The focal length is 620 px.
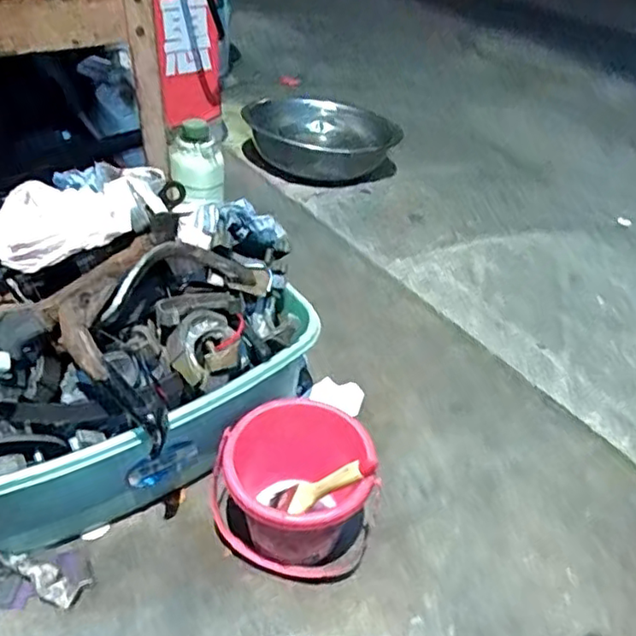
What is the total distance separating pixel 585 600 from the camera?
26.36 inches

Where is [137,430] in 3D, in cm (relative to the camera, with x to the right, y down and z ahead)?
(-17.5, 10.9, 60.3)

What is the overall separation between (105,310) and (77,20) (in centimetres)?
35.0

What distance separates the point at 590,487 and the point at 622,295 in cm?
60.3

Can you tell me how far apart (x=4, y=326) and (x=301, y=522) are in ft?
1.07

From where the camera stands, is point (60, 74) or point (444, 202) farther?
point (444, 202)

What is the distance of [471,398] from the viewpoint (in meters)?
0.88

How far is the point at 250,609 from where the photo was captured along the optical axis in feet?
2.11

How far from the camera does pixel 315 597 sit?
0.66 metres

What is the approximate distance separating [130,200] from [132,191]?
0.02 metres

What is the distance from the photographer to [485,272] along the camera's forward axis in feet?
3.90

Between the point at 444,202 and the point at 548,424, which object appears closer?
the point at 548,424

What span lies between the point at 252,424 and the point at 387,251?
23.59 inches

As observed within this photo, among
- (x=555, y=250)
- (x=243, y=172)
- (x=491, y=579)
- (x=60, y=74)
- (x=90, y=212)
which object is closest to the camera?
(x=90, y=212)

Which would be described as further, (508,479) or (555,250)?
(555,250)

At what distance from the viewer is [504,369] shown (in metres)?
0.94

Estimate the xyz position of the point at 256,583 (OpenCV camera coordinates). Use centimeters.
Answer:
(-6.6, 28.4, 66.8)

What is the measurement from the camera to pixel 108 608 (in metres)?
0.63

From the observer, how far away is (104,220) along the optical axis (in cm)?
58.5

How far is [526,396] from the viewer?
896 mm

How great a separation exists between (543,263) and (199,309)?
836 millimetres

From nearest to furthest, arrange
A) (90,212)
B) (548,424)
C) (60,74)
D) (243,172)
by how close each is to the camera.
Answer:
1. (90,212)
2. (548,424)
3. (60,74)
4. (243,172)

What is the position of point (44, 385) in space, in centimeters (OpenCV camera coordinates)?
(-26.8, 6.7, 61.1)
